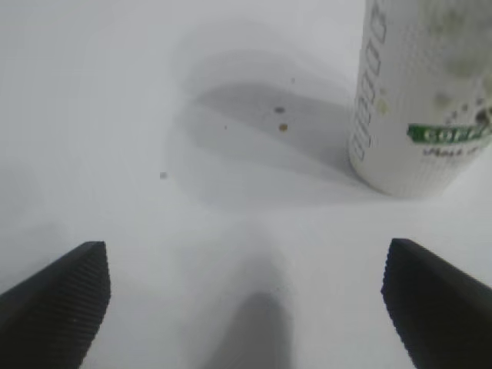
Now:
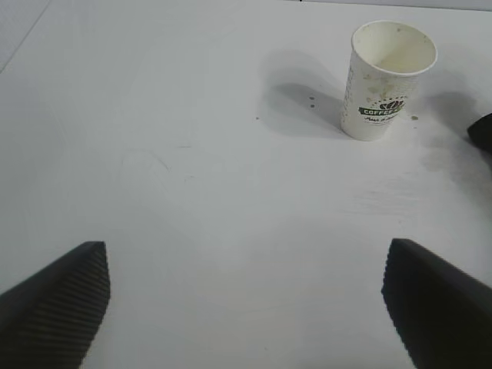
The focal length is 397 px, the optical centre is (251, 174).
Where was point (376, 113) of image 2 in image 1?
[461, 136]
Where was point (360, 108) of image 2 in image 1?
[411, 128]
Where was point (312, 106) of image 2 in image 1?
[283, 128]
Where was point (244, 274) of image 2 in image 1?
out of view
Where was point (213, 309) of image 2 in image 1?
out of view
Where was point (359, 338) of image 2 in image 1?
out of view
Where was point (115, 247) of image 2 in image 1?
out of view
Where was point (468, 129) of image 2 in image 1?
out of view
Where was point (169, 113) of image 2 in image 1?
out of view
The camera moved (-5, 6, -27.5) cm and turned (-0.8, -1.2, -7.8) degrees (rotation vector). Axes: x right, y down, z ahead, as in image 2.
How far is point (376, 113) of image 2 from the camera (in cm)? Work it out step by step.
Same point in image 1: (461, 136)
Lens distortion: small
Corrected for the turn = (461, 136) rotated by (0.8, 1.2, 7.8) degrees = (476, 160)
Disparity in x = 476 - 376 = 100 px
Pixels from centre = 476 - 251 = 225 px
Depth = (focal length * move right - pixels from centre * move ahead) / disparity = (397 * (-5) - 225 * (-27.5)) / 100 = (-1985 - (-6187.5)) / 100 = 4202.5 / 100 = 42.0 cm
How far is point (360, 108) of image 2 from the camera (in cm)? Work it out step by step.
Same point in image 1: (411, 128)
Lens distortion: small
Corrected for the turn = (411, 128) rotated by (0.8, 1.2, 7.8) degrees = (426, 145)
Disparity in x = 426 - 360 = 66 px
Pixels from centre = 426 - 251 = 175 px
Depth = (focal length * move right - pixels from centre * move ahead) / disparity = (397 * (-5) - 175 * (-27.5)) / 66 = (-1985 - (-4812.5)) / 66 = 2827.5 / 66 = 42.8 cm
